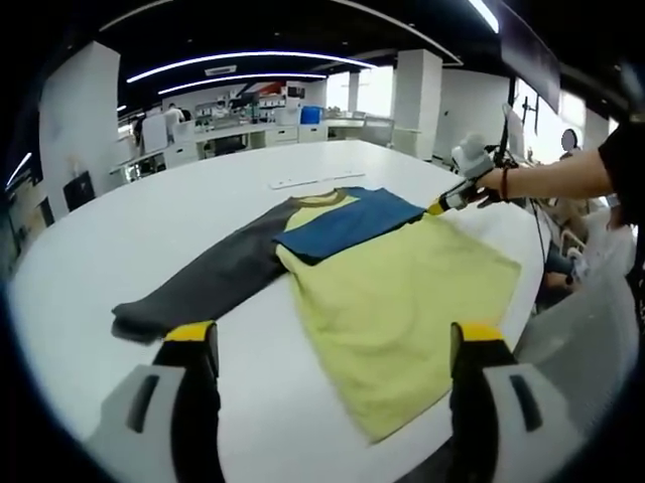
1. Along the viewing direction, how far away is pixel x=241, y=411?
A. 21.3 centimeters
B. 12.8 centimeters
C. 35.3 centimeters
B. 12.8 centimeters
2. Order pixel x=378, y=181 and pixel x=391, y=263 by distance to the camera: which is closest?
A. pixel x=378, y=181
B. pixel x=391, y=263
B. pixel x=391, y=263
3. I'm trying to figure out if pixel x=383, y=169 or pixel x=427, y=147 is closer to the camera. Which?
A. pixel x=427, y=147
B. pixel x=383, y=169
B. pixel x=383, y=169
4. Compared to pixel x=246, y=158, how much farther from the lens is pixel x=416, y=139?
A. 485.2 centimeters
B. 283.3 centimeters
B. 283.3 centimeters
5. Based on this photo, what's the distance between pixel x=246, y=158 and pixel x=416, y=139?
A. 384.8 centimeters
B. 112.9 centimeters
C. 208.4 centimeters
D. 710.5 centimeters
A. 384.8 centimeters
